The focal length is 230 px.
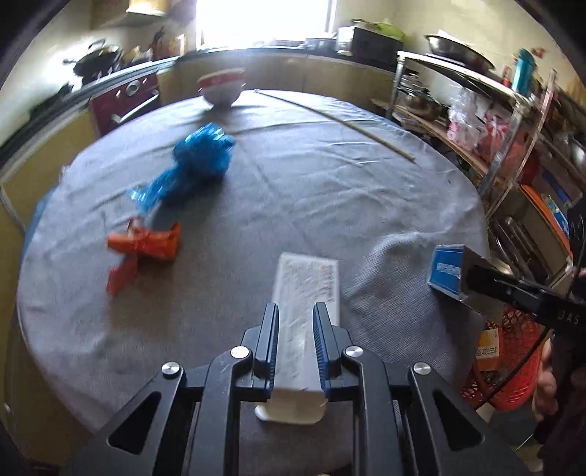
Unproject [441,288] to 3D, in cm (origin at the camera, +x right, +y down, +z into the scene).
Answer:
(12.8, 3.2, 16.2)

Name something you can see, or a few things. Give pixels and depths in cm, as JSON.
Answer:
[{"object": "long white box", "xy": [307, 293], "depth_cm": 14.6}, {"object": "long thin stick", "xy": [335, 118], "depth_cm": 43.5}, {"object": "orange wrapper", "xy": [141, 250], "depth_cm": 16.1}, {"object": "red-and-white bowl", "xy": [221, 87], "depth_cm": 39.7}, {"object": "crumpled blue plastic bag", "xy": [194, 164], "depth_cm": 21.6}, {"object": "round grey-clothed table", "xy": [311, 190], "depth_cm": 25.6}]

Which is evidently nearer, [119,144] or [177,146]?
[177,146]

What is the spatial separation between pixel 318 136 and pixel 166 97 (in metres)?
1.166

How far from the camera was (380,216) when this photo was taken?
23.9 cm

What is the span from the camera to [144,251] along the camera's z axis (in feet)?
0.530

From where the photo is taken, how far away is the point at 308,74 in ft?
3.757

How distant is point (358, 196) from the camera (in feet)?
0.845

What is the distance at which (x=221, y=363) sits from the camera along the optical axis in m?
0.070

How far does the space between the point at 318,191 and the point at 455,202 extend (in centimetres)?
22.6

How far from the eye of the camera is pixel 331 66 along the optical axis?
43.43 inches

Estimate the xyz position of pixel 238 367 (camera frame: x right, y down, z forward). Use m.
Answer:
(-0.019, 0.041, 0.071)

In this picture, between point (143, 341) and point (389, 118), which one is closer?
point (143, 341)

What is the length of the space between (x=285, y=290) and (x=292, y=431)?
96 mm

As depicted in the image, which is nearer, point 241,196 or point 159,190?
point 159,190

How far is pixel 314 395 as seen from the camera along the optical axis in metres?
0.111

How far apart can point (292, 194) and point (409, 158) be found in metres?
0.266

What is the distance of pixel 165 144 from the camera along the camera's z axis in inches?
12.84
